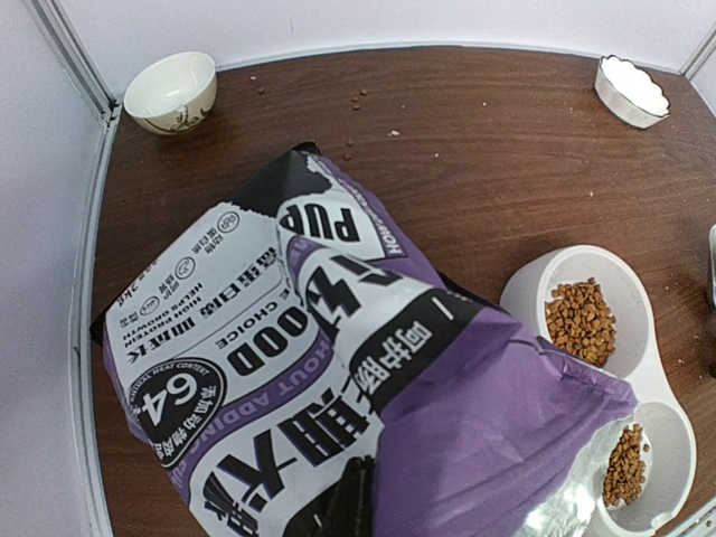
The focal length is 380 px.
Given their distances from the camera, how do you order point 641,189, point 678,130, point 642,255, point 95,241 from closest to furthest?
point 95,241 < point 642,255 < point 641,189 < point 678,130

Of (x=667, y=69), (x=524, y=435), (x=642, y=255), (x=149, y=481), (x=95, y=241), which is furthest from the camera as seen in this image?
(x=667, y=69)

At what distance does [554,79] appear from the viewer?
0.478m

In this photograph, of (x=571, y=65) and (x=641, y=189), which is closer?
(x=641, y=189)

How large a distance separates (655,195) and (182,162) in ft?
2.019

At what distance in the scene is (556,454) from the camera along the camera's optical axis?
7.3 centimetres

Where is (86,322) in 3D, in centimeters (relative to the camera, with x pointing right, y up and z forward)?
(-29.5, -4.5, 31.8)

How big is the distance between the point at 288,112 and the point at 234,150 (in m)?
0.082

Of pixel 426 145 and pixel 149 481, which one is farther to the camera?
pixel 426 145

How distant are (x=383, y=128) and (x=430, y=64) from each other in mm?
152

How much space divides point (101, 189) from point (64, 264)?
4.03 inches

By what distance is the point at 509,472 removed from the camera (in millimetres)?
71

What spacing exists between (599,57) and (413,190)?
0.514m

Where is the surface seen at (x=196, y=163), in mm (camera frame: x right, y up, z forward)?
(-197, 133, 388)

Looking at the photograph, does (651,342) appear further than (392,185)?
No

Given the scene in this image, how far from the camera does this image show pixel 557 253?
31.5 centimetres

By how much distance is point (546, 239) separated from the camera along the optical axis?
373 mm

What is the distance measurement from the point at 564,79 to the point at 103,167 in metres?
0.680

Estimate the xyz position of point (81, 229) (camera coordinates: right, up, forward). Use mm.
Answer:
(-370, 65, 386)

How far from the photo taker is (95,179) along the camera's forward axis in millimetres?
392

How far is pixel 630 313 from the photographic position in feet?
1.020

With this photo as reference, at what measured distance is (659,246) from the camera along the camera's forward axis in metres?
0.382

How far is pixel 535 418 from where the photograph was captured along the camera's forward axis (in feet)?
0.259
